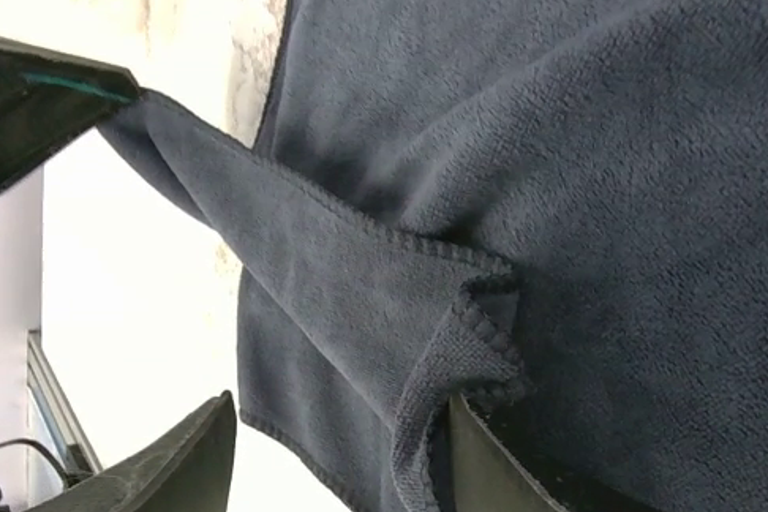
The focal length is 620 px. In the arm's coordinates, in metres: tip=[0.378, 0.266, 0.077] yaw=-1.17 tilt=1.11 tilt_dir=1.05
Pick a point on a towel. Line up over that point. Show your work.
Towel: at (545, 180)
Going straight down, the gripper lands at: (409, 399)
Gap right in the image: about 0.017 m
Gap up in the image: about 0.058 m
Image right, in the arm's axes = (cos(yaw), sin(yaw)) = (cos(-1.17), sin(-1.17)) = (0.390, -0.921)
Image up, in the arm's axes = (-sin(yaw), cos(yaw)) = (0.921, 0.390)
Move = gap right * image right + gap up * image up = 0.017 * (0.390, -0.921) + 0.058 * (0.921, 0.390) = (0.060, 0.007) m
Goal = tip + move = (0.378, 0.266) + (0.060, 0.007) = (0.438, 0.273) m
Length of the move = sqrt(0.060^2 + 0.007^2) = 0.060 m
Already lined up (within 0.02 m)? 0.060 >= 0.02, so no
